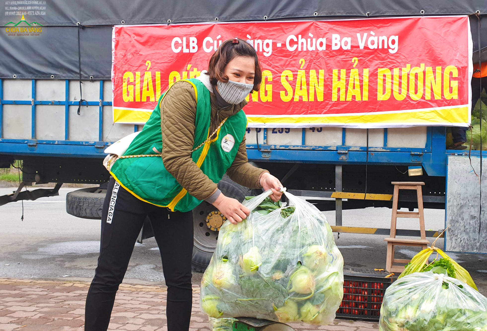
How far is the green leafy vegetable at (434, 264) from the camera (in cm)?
285.2
